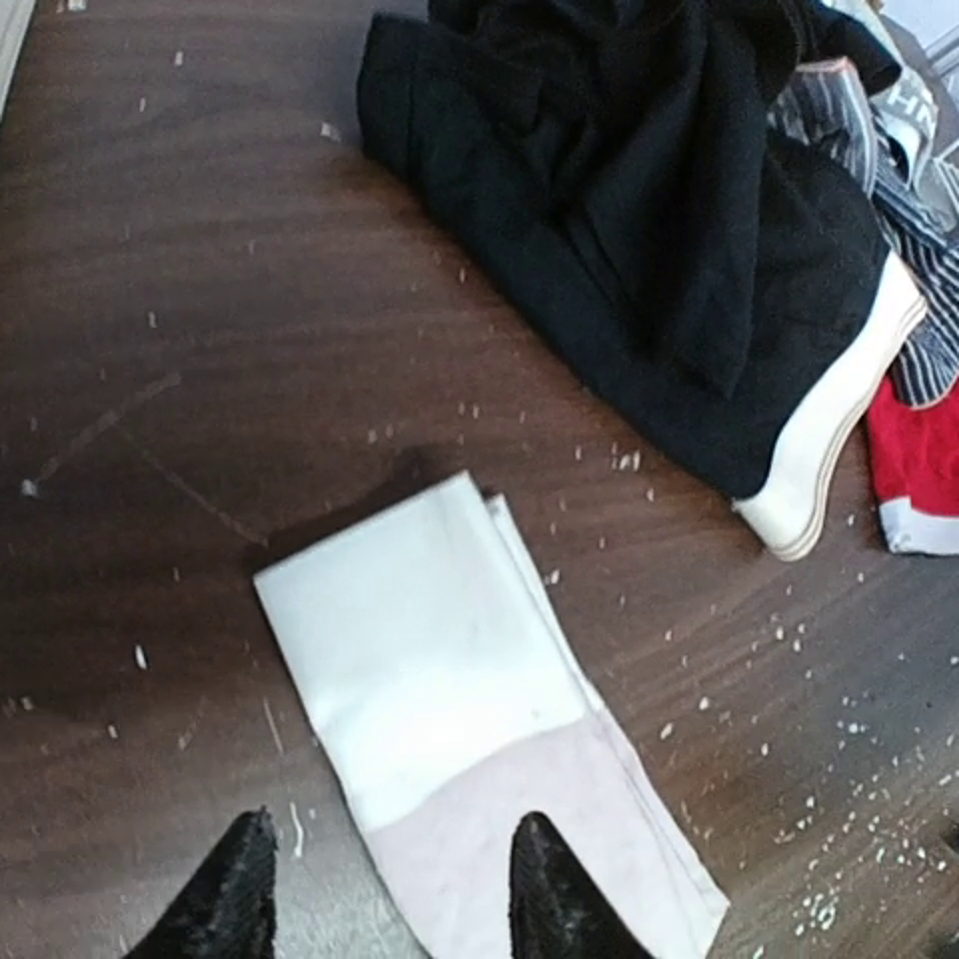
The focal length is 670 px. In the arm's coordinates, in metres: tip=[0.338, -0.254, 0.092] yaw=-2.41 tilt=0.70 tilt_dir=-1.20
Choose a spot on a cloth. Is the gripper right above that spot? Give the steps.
Cloth: pixel (454, 710)
Spot straight below the gripper: (306, 753)
Gap right in the image ≈ 0.043 m
Gap up in the image ≈ 0.011 m
Image right, in the arm's axes = (cos(yaw), sin(yaw)) = (cos(-2.41), sin(-2.41)) = (-0.744, -0.668)
Image up, in the arm's axes = (-sin(yaw), cos(yaw)) = (0.668, -0.744)
Move = gap right × image right + gap up × image up = 0.043 × (-0.744, -0.668) + 0.011 × (0.668, -0.744) = (-0.025, -0.037) m
New position = tip + move = (0.338, -0.254) + (-0.025, -0.037) = (0.313, -0.291) m
Distance to move = √((-0.025)² + (-0.037)²) = 0.045 m
Lined up (within 0.02 m)? 0.045 ≥ 0.02, so no
